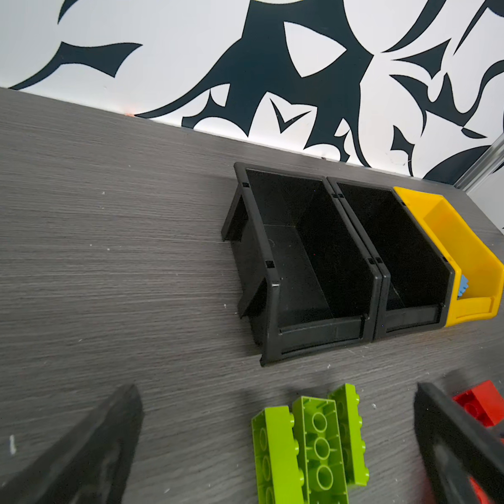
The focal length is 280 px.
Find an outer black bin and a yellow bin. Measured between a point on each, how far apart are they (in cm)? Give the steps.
Outer black bin: at (310, 275), depth ≈ 34.8 cm
Yellow bin: at (472, 261), depth ≈ 40.7 cm
Offset across the image ≈ 24.2 cm
Depth offset = 40.7 − 34.8 = 5.9 cm
Total distance = √(offset across the image² + depth offset²) = √(24.2² + 5.9²) = 24.9 cm
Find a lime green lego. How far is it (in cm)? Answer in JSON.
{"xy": [321, 466], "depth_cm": 20.0}
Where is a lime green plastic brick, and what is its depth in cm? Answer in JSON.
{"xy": [344, 396], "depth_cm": 23.4}
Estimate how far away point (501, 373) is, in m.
0.374
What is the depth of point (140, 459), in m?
0.184
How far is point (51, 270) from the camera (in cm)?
23.6
